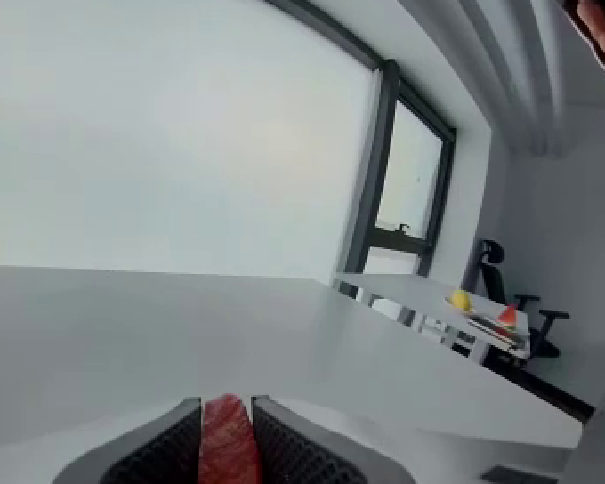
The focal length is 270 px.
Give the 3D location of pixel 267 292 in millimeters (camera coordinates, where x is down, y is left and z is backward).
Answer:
(95, 63, -495)

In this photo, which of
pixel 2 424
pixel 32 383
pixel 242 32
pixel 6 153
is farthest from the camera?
pixel 242 32

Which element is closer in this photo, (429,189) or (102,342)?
(102,342)

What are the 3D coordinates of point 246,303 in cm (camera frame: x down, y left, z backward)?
(9.9, 8.7, -41.6)

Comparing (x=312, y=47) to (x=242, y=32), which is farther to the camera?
(x=312, y=47)

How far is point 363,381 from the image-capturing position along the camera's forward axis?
295 millimetres

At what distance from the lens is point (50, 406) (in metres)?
0.116

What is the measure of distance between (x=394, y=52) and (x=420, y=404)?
4.561ft

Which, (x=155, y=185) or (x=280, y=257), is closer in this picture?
(x=155, y=185)

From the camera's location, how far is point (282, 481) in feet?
0.244

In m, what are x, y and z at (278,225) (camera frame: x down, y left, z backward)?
(-0.068, 0.094, -1.079)

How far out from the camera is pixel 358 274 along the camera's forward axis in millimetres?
960

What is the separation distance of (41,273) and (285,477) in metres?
0.439

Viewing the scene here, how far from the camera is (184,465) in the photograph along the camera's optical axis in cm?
7.1

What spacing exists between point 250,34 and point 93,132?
0.637 metres

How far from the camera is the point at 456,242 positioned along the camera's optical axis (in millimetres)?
1810

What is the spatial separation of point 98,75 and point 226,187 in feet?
1.739

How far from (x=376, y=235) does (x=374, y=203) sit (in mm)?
183

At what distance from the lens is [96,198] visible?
0.608 meters

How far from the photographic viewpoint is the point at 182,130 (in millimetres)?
745

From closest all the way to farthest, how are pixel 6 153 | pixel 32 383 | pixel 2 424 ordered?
1. pixel 2 424
2. pixel 32 383
3. pixel 6 153

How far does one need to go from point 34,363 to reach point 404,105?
1726 millimetres

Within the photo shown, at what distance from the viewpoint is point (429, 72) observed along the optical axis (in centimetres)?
123.7
